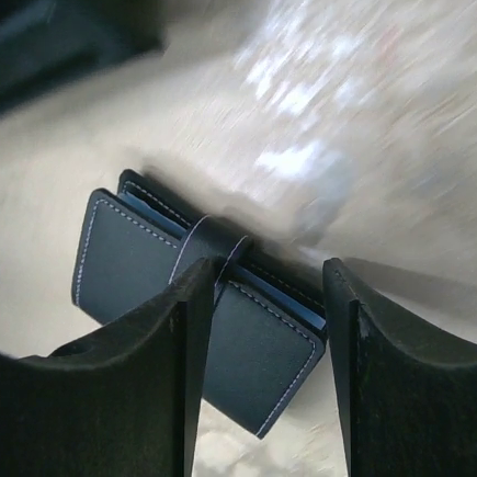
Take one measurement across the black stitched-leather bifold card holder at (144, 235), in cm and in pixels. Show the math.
Physical size ≈ 11.3 cm
Edge pixels: (85, 214), (307, 375)
Size in pixels = √((307 − 85)² + (375 − 214)²) = 274 px
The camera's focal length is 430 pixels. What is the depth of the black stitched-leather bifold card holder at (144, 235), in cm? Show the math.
Depth = focal length × physical size ÷ size in pixels = 430 × 11.3 ÷ 274 = 17.7 cm
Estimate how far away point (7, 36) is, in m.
0.122
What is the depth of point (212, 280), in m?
0.144
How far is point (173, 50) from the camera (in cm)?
15.0
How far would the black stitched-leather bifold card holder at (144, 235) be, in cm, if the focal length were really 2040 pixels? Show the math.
Depth = focal length × physical size ÷ size in pixels = 2040 × 11.3 ÷ 274 = 84.1 cm
